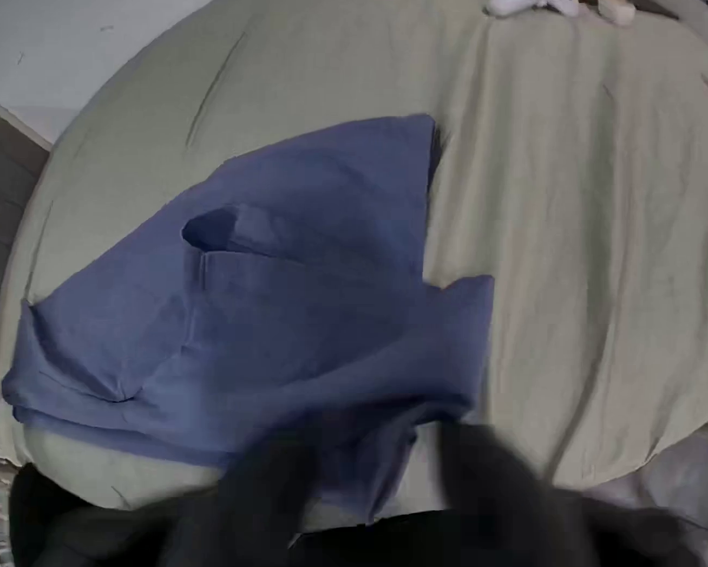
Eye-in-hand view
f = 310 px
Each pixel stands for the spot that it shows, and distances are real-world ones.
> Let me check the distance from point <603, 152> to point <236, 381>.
29.9 centimetres
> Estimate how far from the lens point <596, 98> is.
16.3 centimetres
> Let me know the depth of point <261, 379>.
19.3 centimetres
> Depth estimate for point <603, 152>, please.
15.1 centimetres
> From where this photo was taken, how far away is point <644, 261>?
12.7 centimetres
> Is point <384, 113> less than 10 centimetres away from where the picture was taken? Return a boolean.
False
